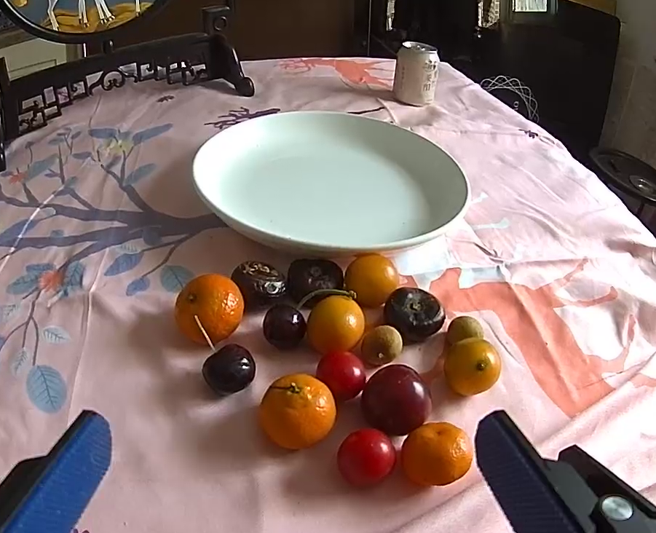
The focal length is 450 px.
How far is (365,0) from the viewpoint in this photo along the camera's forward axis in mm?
1166

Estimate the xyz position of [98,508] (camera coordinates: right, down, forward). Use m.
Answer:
(-0.118, 0.127, 0.187)

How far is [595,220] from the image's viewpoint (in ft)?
1.392

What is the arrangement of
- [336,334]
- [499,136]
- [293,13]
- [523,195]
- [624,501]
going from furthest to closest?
[293,13]
[499,136]
[523,195]
[336,334]
[624,501]

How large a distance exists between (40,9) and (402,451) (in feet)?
2.076

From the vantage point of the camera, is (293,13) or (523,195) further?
(293,13)

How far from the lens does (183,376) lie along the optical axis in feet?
0.851

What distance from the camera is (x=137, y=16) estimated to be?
52.3cm

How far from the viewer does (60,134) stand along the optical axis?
511mm

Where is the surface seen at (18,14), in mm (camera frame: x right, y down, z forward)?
(-386, -333, 404)

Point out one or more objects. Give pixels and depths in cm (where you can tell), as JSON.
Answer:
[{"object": "red fruit", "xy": [365, 457], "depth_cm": 20.5}, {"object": "white plate", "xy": [218, 188]}, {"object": "fruits", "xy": [335, 355], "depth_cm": 25.3}]

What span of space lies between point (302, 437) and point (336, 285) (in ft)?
0.392

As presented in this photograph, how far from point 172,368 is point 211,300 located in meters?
0.050

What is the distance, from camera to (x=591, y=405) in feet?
0.790

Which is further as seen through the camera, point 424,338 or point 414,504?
point 424,338

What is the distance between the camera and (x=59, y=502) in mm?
73

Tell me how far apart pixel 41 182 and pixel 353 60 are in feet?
2.004

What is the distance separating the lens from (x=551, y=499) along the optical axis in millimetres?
71
